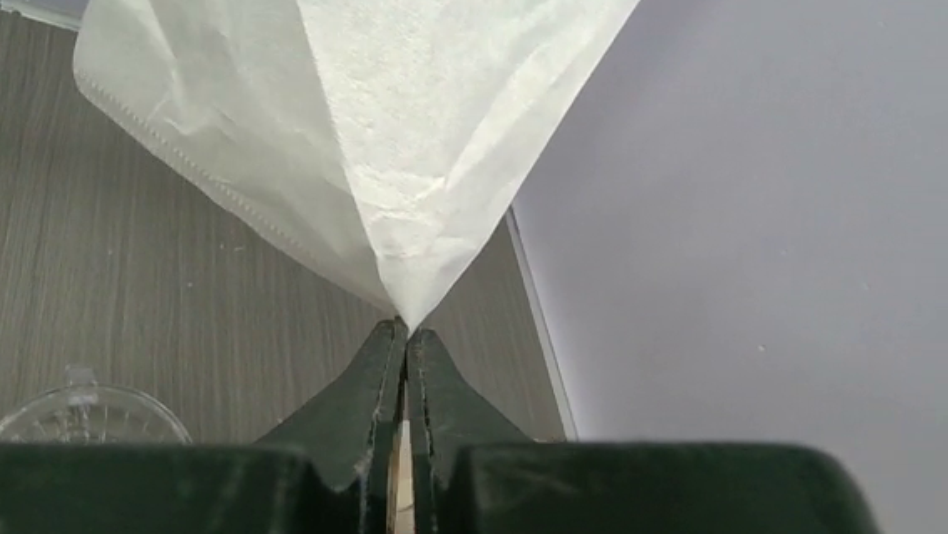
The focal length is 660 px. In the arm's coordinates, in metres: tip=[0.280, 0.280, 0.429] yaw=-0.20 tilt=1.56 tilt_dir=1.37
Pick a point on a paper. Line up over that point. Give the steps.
Paper: at (355, 46)
Going straight down, the gripper lands at: (403, 341)
Error right in the picture ≈ -0.035 m
Error up in the picture ≈ 0.037 m
Picture right, in the arm's axes = (cos(yaw), sin(yaw)) = (cos(-0.20), sin(-0.20)) = (0.980, -0.199)
Picture up, in the arm's axes = (-sin(yaw), cos(yaw)) = (0.199, 0.980)
Move = error right × picture right + error up × picture up = -0.035 × (0.980, -0.199) + 0.037 × (0.199, 0.980) = (-0.027, 0.043) m
Goal = tip + move = (0.280, 0.280) + (-0.027, 0.043) = (0.253, 0.323) m
Length of the move = √((-0.027)² + 0.043²) = 0.051 m
Lined up before moving (within 0.02 m)? 0.051 ≥ 0.02, so no
